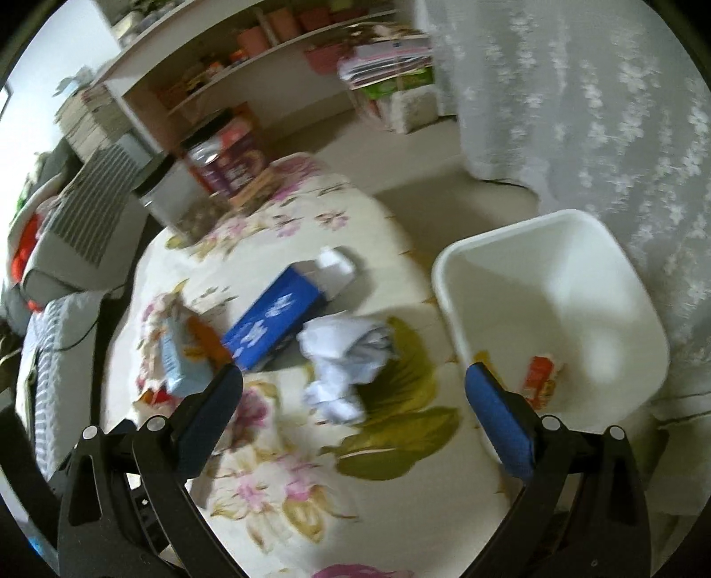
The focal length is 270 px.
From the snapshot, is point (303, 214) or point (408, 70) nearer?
point (303, 214)

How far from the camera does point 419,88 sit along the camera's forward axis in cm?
70.6

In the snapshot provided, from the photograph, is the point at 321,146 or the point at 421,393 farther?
the point at 321,146

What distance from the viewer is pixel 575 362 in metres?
0.32

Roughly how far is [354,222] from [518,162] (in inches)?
18.77

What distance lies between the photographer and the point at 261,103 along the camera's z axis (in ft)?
3.13

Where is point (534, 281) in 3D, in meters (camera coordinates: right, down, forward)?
(0.255, -0.013, 0.331)

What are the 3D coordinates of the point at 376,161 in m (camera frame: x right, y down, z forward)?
(0.065, -0.414, 0.812)

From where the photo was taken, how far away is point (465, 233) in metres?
0.57

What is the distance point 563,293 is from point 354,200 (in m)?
0.34

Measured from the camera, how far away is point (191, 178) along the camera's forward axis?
366 millimetres

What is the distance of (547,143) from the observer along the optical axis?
387mm

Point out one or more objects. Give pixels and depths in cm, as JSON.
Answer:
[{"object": "light blue pack", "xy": [177, 360], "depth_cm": 24.0}, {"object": "red-orange wrapper", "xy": [539, 377], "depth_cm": 35.5}, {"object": "large crumpled white paper", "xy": [345, 356], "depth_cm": 16.4}, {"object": "blue carton", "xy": [273, 322], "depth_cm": 24.0}, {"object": "white bin", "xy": [555, 306], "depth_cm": 35.6}]

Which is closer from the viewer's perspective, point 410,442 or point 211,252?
point 410,442

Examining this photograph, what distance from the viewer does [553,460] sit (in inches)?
1.92

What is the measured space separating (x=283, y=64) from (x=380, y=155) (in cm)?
64.7

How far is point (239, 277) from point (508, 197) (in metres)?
0.62

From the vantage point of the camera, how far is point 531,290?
34.9 cm
